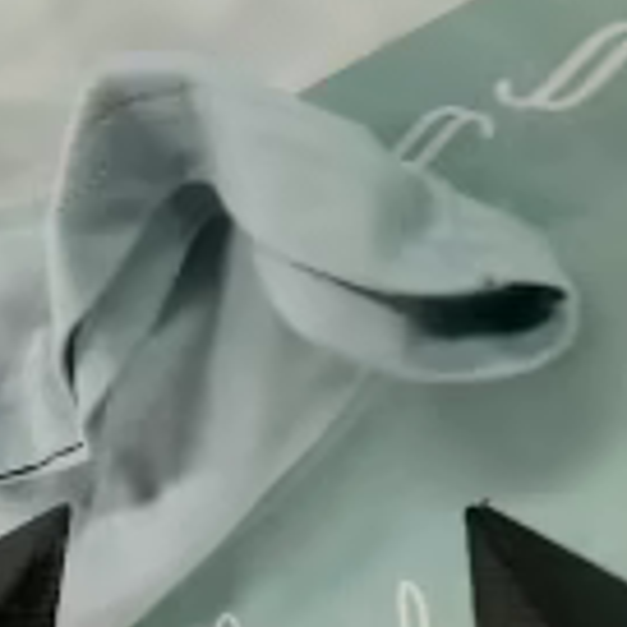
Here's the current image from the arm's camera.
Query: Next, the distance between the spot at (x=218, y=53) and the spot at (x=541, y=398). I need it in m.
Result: Approximately 0.102 m.
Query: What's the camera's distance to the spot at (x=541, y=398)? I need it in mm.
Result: Estimated at 215 mm.
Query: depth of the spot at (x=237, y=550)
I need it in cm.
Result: The camera is 28.0 cm from the spot at (x=237, y=550).
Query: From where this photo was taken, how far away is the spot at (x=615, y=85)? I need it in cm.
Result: Depth: 18.6 cm.
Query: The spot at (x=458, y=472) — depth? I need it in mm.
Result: 233 mm.
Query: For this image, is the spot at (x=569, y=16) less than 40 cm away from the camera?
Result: yes
